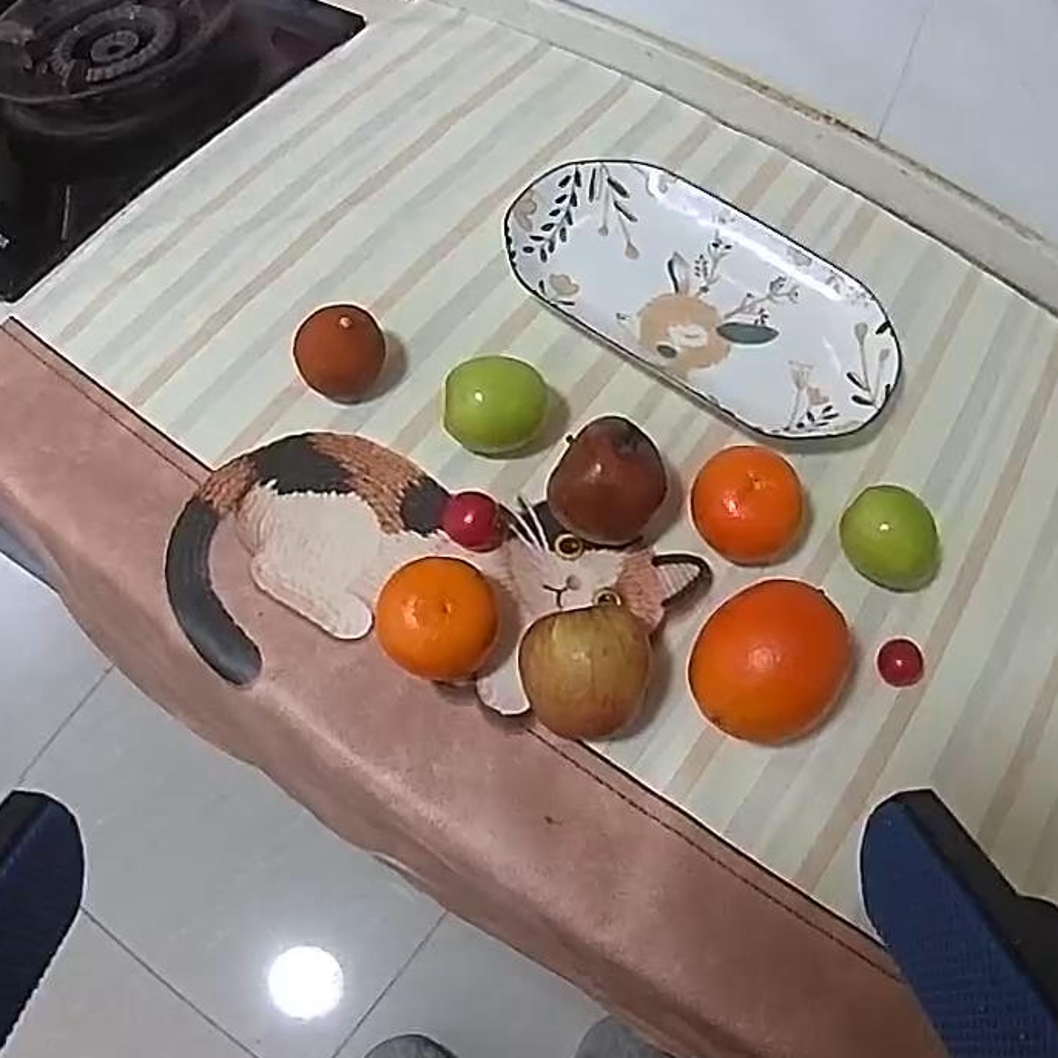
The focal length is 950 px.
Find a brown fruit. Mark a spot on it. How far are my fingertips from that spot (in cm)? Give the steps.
Where the fingertips would meet: at (467, 765), depth ≈ 13.1 cm
Brown fruit: at (336, 352), depth ≈ 53.5 cm
Forward = object depth − fingertip depth = 53.5 − 13.1 = 40.4 cm
Right of the fingertips ≈ -7.6 cm
Down from the fingertips ≈ -13.0 cm
Total distance = √(forward² + right² + down²) = √(40.4² + (-7.6)² + (-13.0)²) = 43.1 cm
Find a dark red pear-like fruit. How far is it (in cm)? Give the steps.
Pixel: (606, 483)
Opposite edges: (580, 547), (639, 429)
Size in pixels = √((639 − 580)² + (547 − 429)²) = 132 px
Actual size ≈ 7.1 cm
Depth = focal length × actual size / size in pixels = 950 × 7.1 / 132 = 51.1 cm
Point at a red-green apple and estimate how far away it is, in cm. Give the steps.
Pixel: (583, 671)
Opposite edges: (524, 693), (656, 654)
Size in pixels = √((656 − 524)² + (693 − 654)²) = 138 px
Actual size ≈ 6.7 cm
Depth = focal length × actual size / size in pixels = 950 × 6.7 / 138 = 46.1 cm
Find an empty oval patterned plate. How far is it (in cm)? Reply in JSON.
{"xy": [704, 306], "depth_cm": 60.2}
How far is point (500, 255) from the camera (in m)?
0.63
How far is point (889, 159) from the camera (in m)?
0.63
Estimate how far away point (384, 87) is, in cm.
71.6
